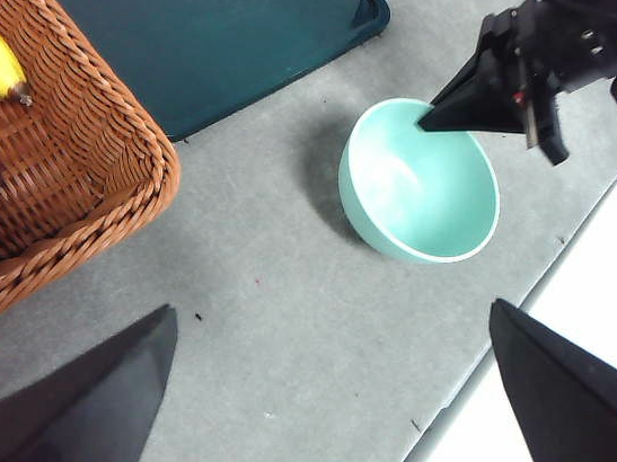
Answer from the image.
- Where should a robot be, right or left of the basket located at x=93, y=167, to pull it away from the side edge of the picture it's nearest?
- right
- Suppose the teal bowl located at x=419, y=189 gets nudged to the right in the picture; would it end up more centred?
- no
